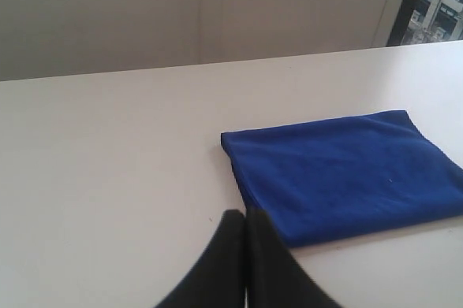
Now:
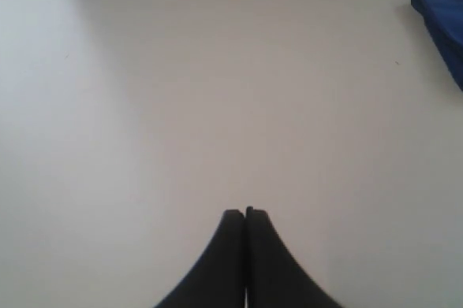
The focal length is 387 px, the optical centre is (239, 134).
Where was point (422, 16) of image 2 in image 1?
[230, 161]
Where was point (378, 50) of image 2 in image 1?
[194, 206]
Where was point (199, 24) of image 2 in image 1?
[12, 184]
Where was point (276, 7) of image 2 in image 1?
[98, 154]
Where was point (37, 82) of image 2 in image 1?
out of view
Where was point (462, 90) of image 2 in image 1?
hidden
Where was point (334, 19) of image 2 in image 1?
[155, 168]
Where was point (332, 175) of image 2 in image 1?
out of view
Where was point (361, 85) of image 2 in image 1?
[179, 255]
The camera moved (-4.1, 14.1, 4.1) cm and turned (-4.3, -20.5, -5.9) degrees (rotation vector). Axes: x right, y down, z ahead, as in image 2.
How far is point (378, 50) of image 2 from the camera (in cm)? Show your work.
In image 1: (194, 206)
Lens distortion: small
Corrected for the turn = (194, 206) rotated by (4.3, 20.5, 5.9) degrees = (328, 179)
Disparity in y = 179 - 50 = 129 px
Pixels from centre = 179 - 134 = 45 px
Depth = (focal length · move down - pixels from centre · move ahead) / disparity = (387 · 14.1 - 45 · 4.1) / 129 = (5456.7 - 184.5) / 129 = 5272.2 / 129 = 40.9 cm
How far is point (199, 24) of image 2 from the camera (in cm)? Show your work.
In image 1: (12, 184)
Lens distortion: small
Corrected for the turn = (12, 184) rotated by (4.3, 20.5, 5.9) degrees = (170, 136)
Disparity in y = 136 - 24 = 112 px
Pixels from centre = 136 - 134 = 2 px
Depth = (focal length · move down - pixels from centre · move ahead) / disparity = (387 · 14.1 - 2 · 4.1) / 112 = (5456.7 - 8.2) / 112 = 5448.5 / 112 = 48.6 cm
